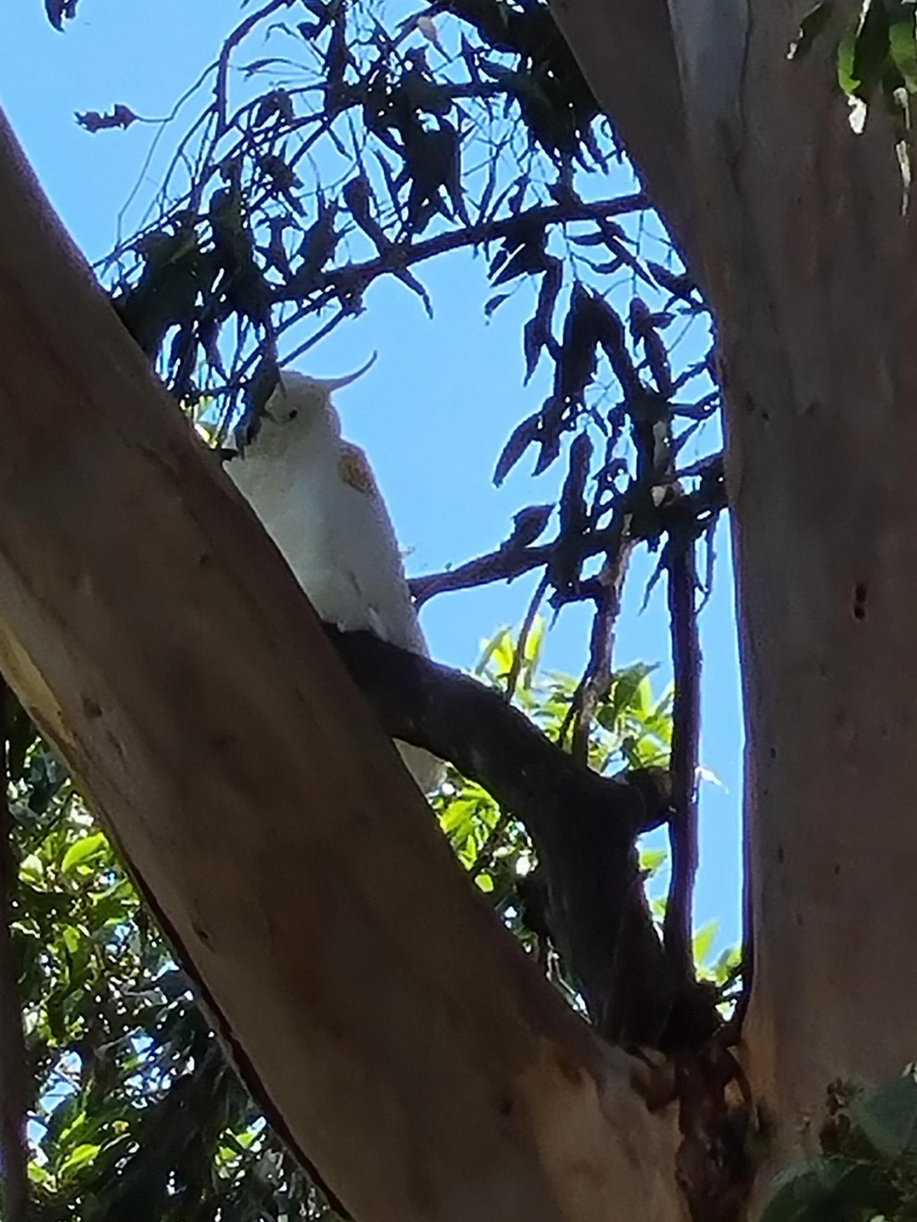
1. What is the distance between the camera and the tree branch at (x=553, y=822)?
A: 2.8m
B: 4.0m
A
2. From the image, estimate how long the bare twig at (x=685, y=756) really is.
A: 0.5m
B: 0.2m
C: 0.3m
A
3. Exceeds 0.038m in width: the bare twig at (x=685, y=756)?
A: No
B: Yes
A
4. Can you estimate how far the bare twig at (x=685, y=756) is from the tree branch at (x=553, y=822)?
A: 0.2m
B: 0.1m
A
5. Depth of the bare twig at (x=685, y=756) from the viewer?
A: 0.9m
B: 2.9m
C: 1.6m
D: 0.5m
B
